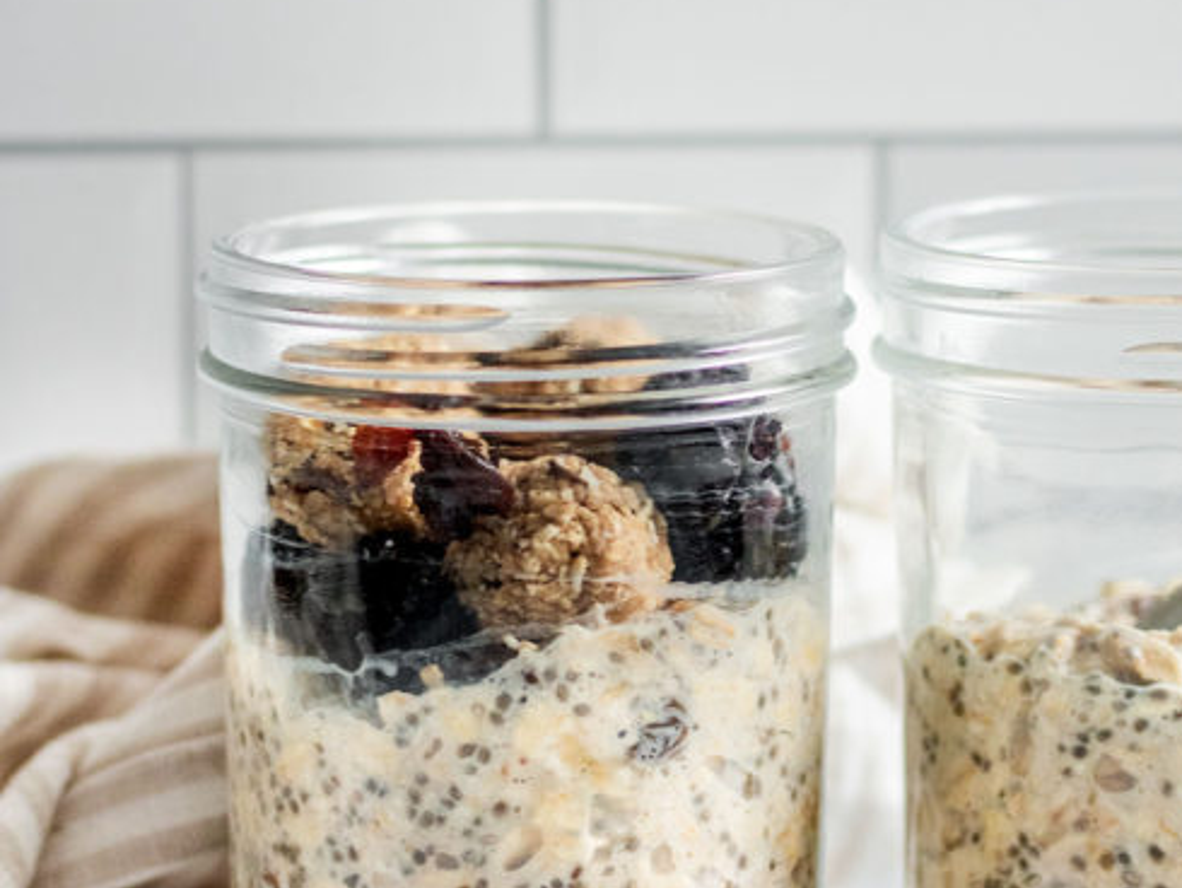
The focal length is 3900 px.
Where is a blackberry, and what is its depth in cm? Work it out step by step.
Position in the image: (355, 599)
Edge pixels: (247, 577), (478, 621)
Apparent span = √((478 - 247)² + (621 - 577)²) = 235 px
True span ≈ 3.3 cm
Depth = focal length · true span / apparent span = 3900 · 3.3 / 235 = 54.8 cm
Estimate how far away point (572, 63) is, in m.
0.72
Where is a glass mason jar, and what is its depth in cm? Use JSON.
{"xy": [524, 679], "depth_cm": 55.3}
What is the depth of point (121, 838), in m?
0.63
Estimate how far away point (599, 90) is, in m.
0.72
